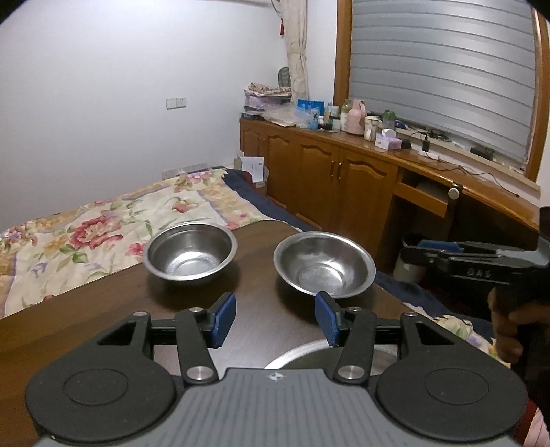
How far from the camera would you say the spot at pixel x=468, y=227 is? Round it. around 0.5 m
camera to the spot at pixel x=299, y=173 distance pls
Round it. around 1.7 m
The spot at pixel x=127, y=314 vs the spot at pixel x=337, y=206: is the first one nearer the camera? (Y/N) Y
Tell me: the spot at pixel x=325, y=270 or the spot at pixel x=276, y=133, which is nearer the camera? the spot at pixel x=325, y=270
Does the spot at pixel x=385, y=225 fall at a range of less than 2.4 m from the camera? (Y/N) Y
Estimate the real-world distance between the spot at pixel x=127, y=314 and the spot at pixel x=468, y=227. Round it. around 0.7 m
